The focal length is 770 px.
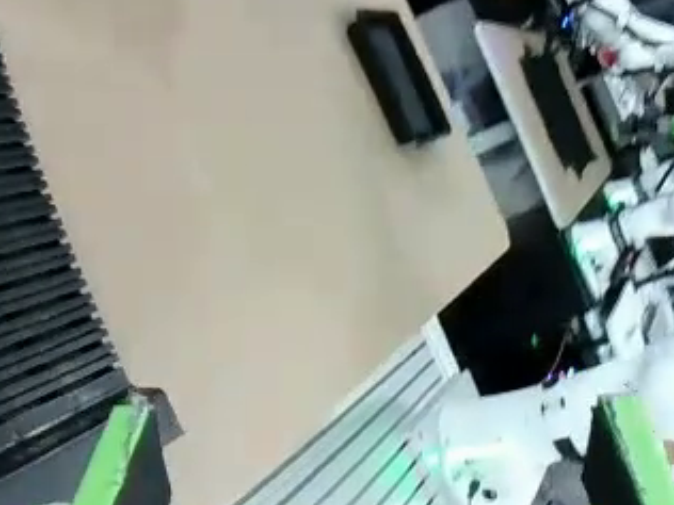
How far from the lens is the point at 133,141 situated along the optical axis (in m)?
0.55

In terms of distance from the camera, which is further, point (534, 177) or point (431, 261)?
point (534, 177)

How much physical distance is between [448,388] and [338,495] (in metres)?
0.35

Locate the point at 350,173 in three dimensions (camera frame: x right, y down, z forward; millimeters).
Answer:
(14, -83, 815)

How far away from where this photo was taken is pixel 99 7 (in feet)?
1.83

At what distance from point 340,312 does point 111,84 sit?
0.957 feet

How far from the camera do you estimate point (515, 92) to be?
2.00 m

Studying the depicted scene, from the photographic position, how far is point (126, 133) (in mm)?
543

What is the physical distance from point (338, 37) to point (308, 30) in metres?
0.07

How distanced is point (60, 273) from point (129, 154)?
140 millimetres

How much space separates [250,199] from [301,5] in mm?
316

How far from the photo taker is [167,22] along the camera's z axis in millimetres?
630

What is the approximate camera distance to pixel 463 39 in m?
2.27

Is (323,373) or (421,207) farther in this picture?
(421,207)

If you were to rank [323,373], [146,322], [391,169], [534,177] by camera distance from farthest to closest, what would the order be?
[534,177] > [391,169] > [323,373] > [146,322]

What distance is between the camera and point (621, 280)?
2160 mm

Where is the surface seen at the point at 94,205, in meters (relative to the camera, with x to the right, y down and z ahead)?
(-0.161, -0.030, 0.496)

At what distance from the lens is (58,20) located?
51.5 centimetres

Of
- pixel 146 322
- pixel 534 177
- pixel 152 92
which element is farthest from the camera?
pixel 534 177

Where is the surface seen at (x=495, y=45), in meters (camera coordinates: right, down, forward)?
(0.429, -0.559, 2.013)

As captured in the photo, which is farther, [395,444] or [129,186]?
[395,444]

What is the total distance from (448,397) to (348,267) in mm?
454

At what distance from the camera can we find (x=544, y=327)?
6.803ft
